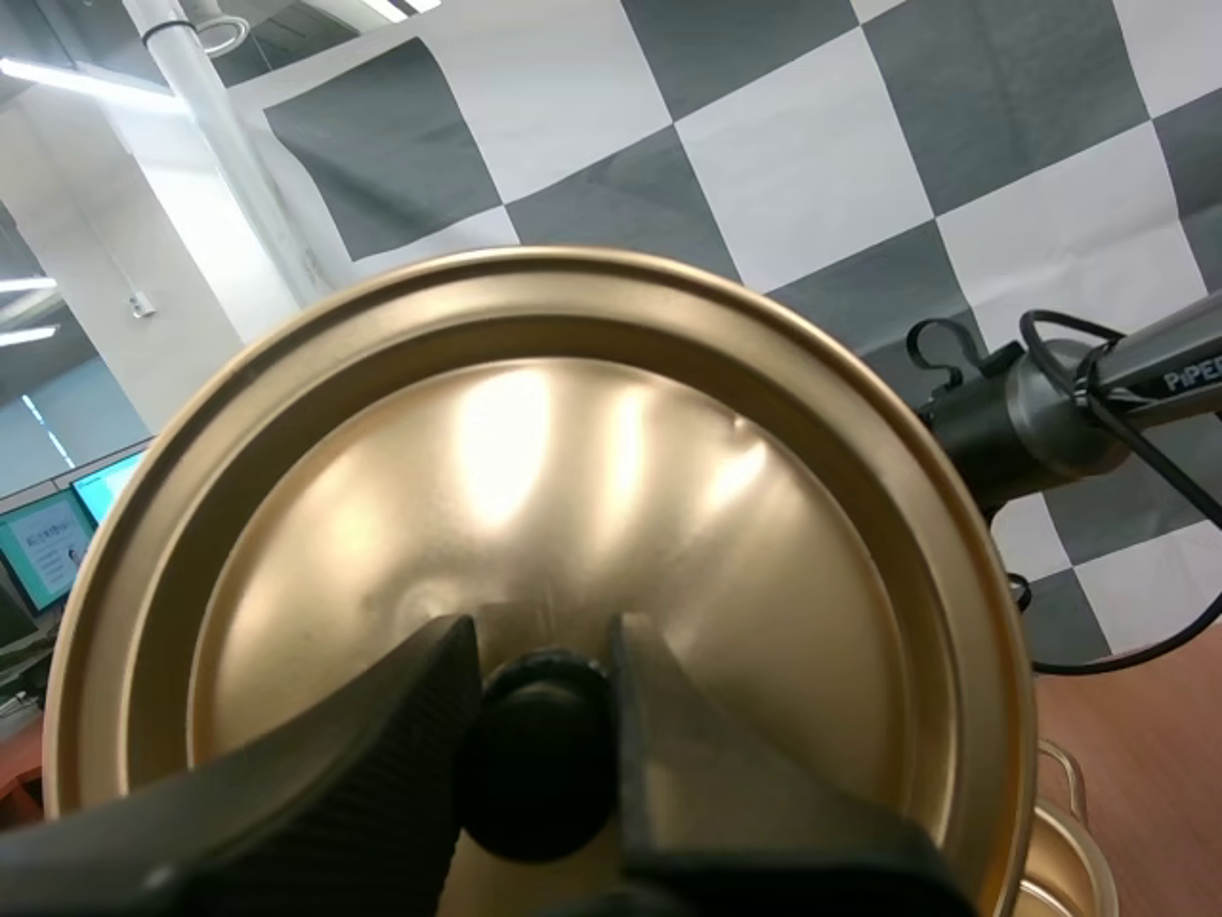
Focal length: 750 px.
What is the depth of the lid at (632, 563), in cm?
13.8
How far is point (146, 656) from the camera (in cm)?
13.6
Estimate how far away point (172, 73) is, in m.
0.612
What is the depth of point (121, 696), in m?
0.134
